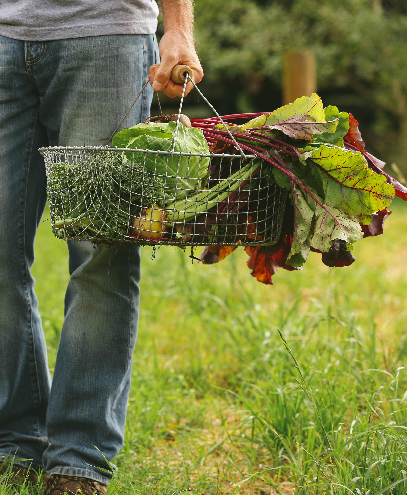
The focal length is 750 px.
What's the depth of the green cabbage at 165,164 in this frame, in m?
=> 1.401
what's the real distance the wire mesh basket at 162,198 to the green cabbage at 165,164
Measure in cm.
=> 6.4
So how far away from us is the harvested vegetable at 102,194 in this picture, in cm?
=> 139.5
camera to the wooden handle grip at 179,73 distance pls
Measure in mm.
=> 1498
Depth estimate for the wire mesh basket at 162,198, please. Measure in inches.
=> 55.5
